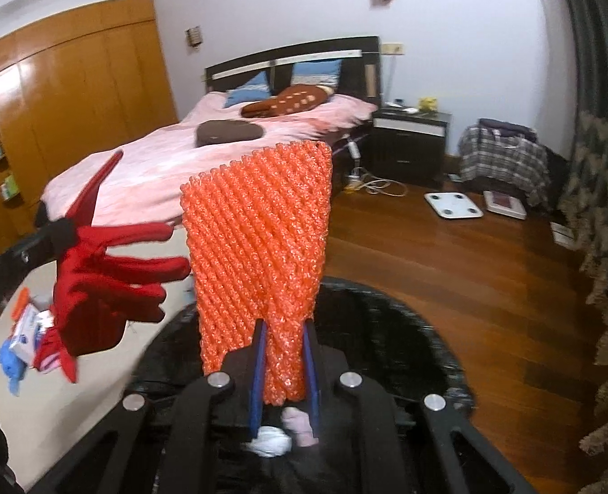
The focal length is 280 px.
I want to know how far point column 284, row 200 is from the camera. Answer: That's 0.14 m.
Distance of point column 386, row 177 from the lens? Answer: Estimated at 1.78 m.
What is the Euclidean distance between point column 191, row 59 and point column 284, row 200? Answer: I get 3.44 m.
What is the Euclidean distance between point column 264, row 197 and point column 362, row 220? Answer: Around 1.30 m.
